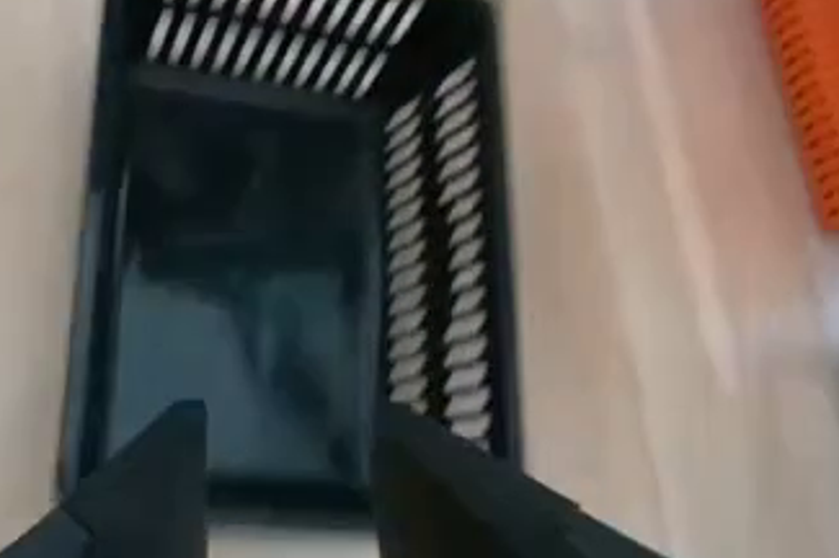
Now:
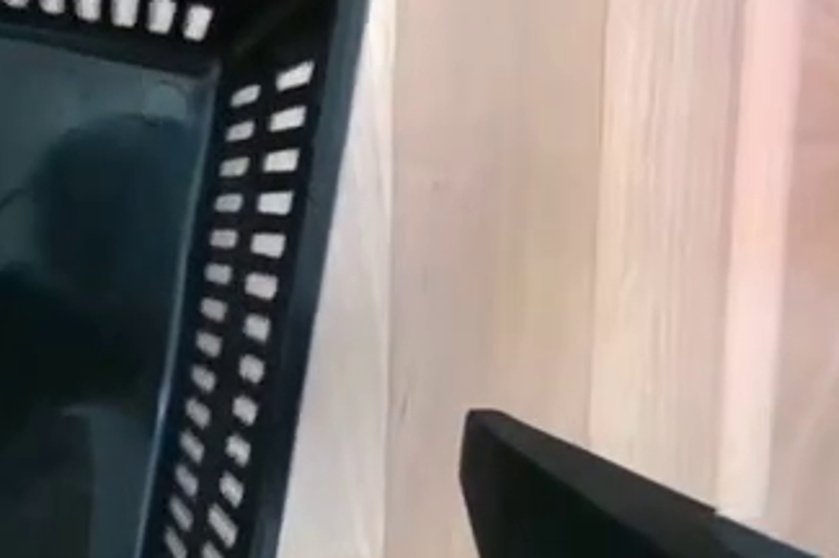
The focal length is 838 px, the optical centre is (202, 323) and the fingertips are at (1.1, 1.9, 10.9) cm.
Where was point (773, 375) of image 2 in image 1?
[720, 294]
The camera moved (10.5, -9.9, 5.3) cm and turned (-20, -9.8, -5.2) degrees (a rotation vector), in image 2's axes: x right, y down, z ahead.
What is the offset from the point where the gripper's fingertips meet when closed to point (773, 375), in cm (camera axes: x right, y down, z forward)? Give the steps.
In image 1: (720, 294)
Lens distortion: small
With the camera's turn undone = (720, 294) rotated by (20, 9.8, 5.2) degrees = (1010, 25)
Disparity in y = 25 - 375 = -350 px
Pixels from centre = 25 - 323 = -298 px
Depth = (focal length · move down - pixels from centre · move ahead) / disparity = (838 · (-9.9) - (-298) · 5.3) / (-350) = (-8296.2 - (-1579.4)) / (-350) = -6716.8 / (-350) = 19.2 cm
Right of the camera ≈ 13.3 cm
Down from the camera ≈ 1.2 cm
Offset = (right, down, depth) - fingertips = (13.3, 1.2, 19.2) - (1.1, 1.9, 10.9) = (12.2, -0.7, 8.3) cm
Between the fingers? no
